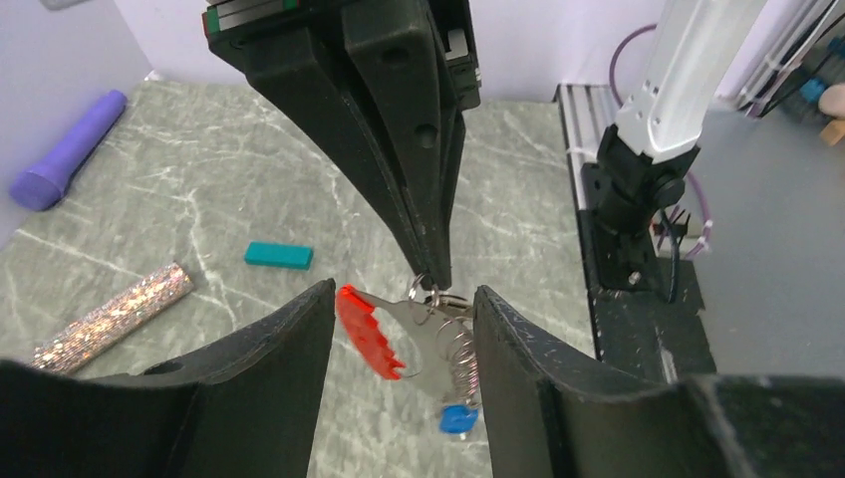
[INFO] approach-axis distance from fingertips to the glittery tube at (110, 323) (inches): 5
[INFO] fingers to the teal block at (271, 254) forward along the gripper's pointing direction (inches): 9
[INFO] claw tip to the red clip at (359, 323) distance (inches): 4
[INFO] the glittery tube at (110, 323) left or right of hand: left
